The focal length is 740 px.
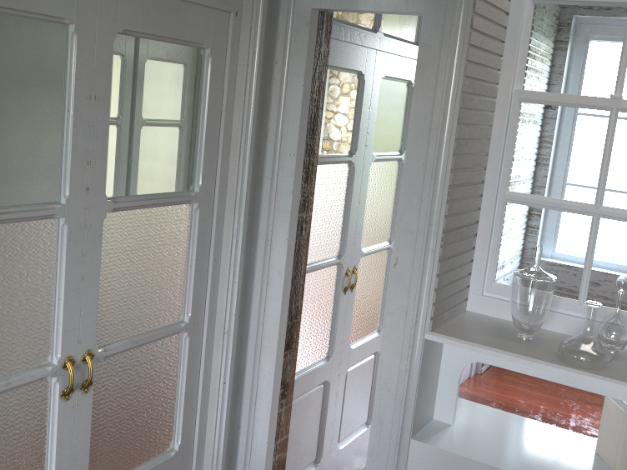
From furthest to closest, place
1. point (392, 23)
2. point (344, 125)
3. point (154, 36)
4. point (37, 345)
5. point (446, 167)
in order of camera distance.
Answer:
point (392, 23)
point (344, 125)
point (446, 167)
point (154, 36)
point (37, 345)

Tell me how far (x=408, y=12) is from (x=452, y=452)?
132 centimetres

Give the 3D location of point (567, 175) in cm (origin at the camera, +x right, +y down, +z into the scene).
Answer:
(80, -19, 231)

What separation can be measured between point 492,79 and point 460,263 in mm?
590

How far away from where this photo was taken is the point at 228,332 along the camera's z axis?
2.43 m

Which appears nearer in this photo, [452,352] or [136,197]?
[136,197]

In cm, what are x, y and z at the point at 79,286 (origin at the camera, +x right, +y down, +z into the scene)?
(-60, 13, 191)

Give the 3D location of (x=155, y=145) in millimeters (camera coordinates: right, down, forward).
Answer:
(-441, -251, 2076)

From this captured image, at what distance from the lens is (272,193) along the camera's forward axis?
7.98 feet

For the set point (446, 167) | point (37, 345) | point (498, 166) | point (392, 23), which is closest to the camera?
point (37, 345)

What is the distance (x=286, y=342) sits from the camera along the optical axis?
265 cm

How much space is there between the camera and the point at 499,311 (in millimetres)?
2437

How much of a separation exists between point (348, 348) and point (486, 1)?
1.78 m

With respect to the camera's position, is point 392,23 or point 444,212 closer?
point 444,212

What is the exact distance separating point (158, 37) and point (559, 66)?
1222mm

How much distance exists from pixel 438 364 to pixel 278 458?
770 millimetres

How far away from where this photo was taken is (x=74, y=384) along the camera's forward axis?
1960 mm

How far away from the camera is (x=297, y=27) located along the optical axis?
7.64 feet

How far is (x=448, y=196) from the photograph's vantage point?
2.14 meters

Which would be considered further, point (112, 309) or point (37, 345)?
point (112, 309)

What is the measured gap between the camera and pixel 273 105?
239 cm

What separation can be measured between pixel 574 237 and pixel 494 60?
615 mm

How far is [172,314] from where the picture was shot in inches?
89.7
